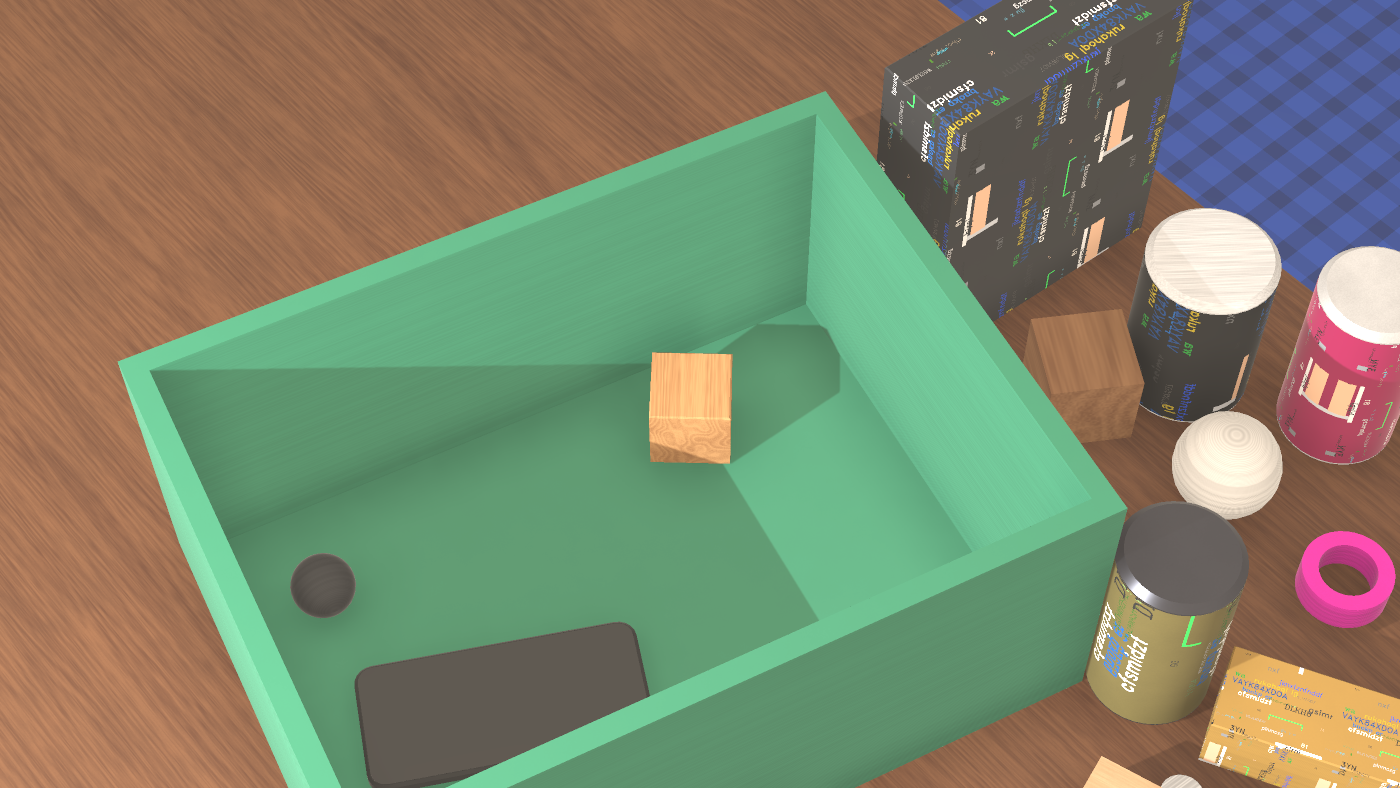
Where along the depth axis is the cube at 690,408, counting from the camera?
It's 4.3 feet away.
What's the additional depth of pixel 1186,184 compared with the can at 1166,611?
4.6 feet behind.
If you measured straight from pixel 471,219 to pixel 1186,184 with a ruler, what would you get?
Estimated: 4.3 feet.
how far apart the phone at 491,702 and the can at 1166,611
1.2 feet
